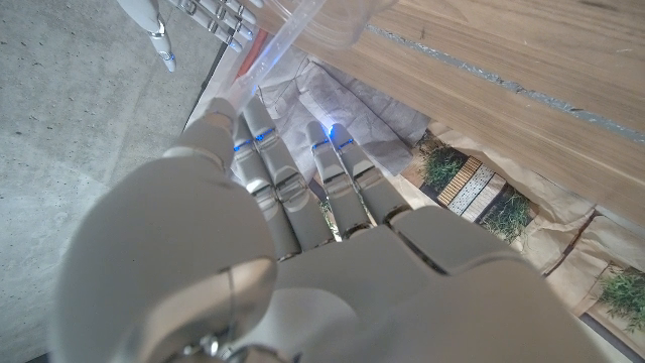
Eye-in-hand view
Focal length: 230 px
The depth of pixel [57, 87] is 593 mm.
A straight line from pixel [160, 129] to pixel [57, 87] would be 280 mm long.
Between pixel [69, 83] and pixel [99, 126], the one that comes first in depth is pixel [69, 83].
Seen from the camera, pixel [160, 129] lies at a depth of 856 mm.
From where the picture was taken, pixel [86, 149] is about 710 mm away.
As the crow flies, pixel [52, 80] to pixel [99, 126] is 148 mm.
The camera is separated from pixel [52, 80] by 579 mm.
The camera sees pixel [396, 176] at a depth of 563 mm.
